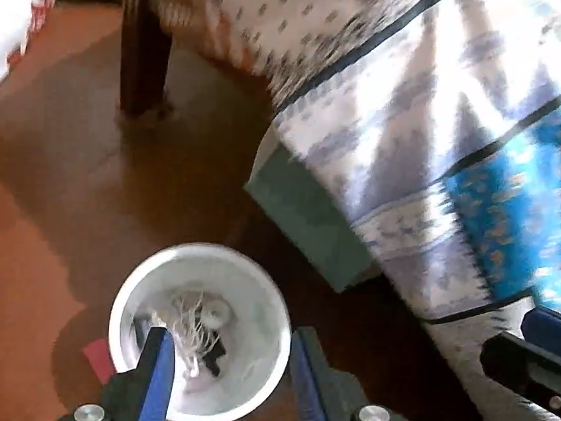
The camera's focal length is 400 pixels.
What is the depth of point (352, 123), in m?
0.250
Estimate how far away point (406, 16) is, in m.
0.204
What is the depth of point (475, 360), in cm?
30.2
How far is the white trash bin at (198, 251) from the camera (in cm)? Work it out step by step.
Physical size: about 18.5 cm
Opposite edges: (135, 268), (269, 395)
Size in pixels = sqrt((269 - 135)^2 + (395 - 268)^2) = 185 px
Distance = focal length * physical size / size in pixels = 400 * 18.5 / 185 = 40.0 cm
